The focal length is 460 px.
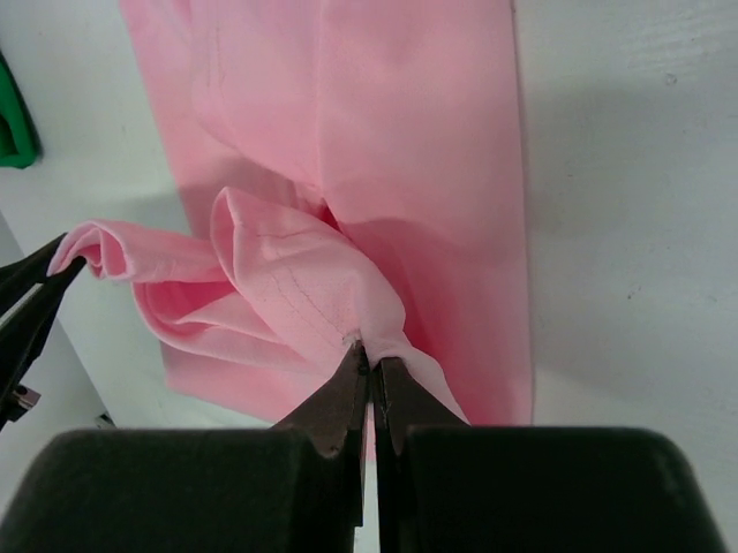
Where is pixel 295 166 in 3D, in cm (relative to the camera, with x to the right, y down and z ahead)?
(-3.1, -4.9, 20.3)

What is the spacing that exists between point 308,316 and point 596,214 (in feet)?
0.346

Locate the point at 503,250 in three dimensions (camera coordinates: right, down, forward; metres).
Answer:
(0.053, -0.010, 0.175)

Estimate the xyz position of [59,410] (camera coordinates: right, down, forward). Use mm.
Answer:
(-544, 239, 818)

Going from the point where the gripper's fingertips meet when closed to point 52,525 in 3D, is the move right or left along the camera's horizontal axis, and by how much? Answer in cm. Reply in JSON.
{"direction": "left", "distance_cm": 1.9}

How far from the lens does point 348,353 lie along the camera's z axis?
5.18 inches

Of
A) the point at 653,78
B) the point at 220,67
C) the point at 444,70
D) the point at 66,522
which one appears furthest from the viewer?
the point at 220,67

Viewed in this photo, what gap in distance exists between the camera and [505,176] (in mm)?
163

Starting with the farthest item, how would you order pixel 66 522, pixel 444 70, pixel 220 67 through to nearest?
1. pixel 220 67
2. pixel 444 70
3. pixel 66 522

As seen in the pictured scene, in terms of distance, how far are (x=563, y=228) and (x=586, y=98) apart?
0.043 m

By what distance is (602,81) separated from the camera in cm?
13.6

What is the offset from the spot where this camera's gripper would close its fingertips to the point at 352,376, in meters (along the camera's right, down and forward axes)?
(-0.001, 0.000, -0.038)

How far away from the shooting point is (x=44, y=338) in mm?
222

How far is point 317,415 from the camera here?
0.087 m

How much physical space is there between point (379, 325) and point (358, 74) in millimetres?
93

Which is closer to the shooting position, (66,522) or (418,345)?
(66,522)

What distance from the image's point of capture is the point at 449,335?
0.205 metres

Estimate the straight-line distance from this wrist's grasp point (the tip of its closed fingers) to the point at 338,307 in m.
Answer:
0.019

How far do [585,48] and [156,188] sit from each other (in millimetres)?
283

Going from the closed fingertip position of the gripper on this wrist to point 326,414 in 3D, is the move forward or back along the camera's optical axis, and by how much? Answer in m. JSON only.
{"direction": "back", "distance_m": 0.061}

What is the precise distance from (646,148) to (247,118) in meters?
0.154

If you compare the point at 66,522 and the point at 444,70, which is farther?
the point at 444,70

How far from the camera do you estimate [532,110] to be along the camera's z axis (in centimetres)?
15.1

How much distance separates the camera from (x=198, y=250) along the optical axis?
8.64 inches

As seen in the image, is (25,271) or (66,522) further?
(25,271)

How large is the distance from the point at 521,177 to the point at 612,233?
0.036m

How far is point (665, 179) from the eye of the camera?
13.6 centimetres
